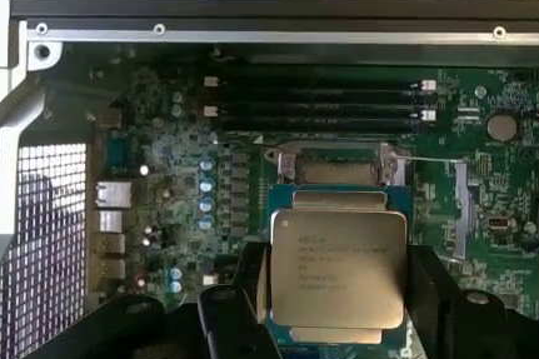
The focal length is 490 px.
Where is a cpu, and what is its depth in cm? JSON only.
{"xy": [338, 268], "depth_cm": 13.7}
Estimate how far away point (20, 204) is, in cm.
22.6
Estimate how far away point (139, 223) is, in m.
0.353
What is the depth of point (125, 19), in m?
0.204
